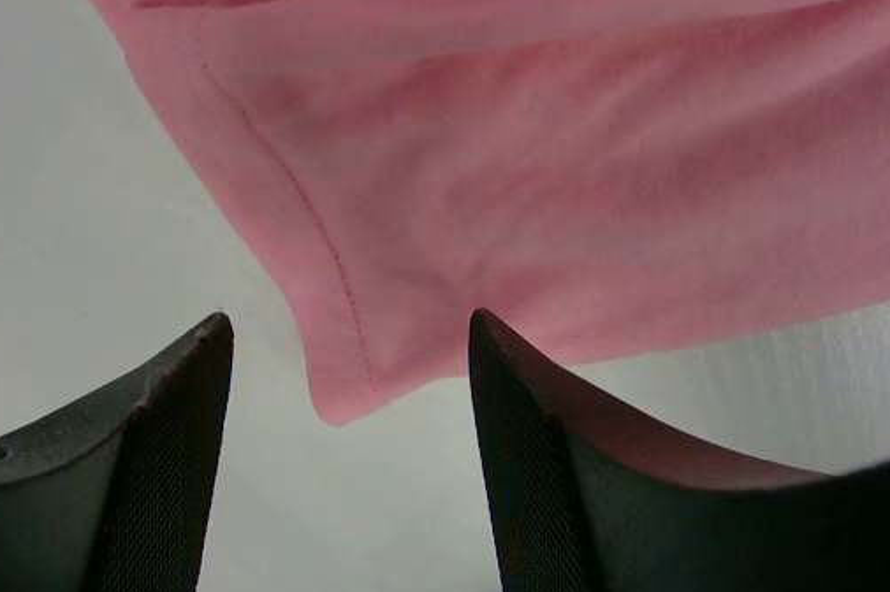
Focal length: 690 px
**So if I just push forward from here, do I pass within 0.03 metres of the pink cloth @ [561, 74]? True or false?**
false

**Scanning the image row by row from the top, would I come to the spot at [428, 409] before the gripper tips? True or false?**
false

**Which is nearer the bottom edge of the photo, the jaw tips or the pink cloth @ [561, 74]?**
the jaw tips

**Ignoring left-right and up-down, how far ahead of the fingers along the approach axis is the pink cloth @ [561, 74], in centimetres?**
2.8

